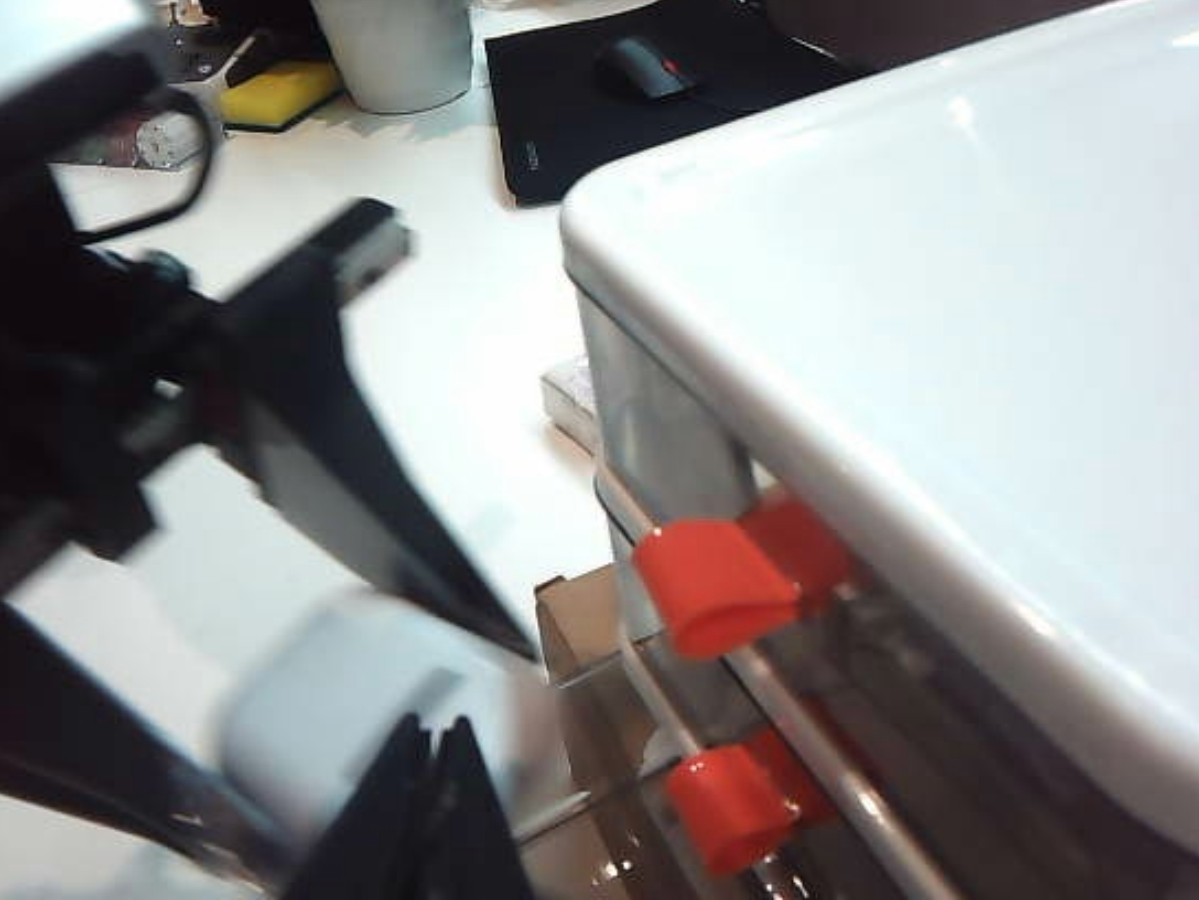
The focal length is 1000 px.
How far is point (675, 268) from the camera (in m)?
0.135
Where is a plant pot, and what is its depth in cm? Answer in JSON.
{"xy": [395, 23], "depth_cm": 89.3}
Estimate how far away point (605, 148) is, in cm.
76.8
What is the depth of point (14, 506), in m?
0.182
